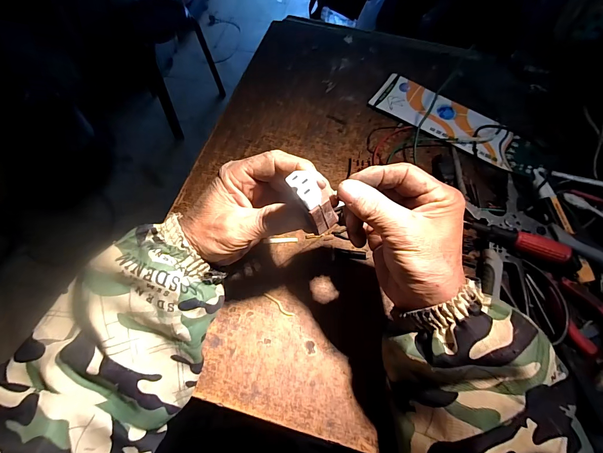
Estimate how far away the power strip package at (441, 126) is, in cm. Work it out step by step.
Endpoints: (368, 100), (511, 170)
True size ≈ 23.9 cm
Apparent size = √((511 - 368)² + (170 - 100)²) = 159 px
Focal length ≈ 320 px
Distance from the camera = focal length × true size / apparent size = 320 × 23.9 / 159 = 48.1 cm
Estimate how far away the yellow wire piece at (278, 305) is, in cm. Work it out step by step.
Endpoints: (264, 293), (291, 316)
True size ≈ 3.9 cm
Apparent size = √((291 - 264)² + (316 - 293)²) = 35 px
Distance from the camera = focal length × true size / apparent size = 320 × 3.9 / 35 = 35.7 cm
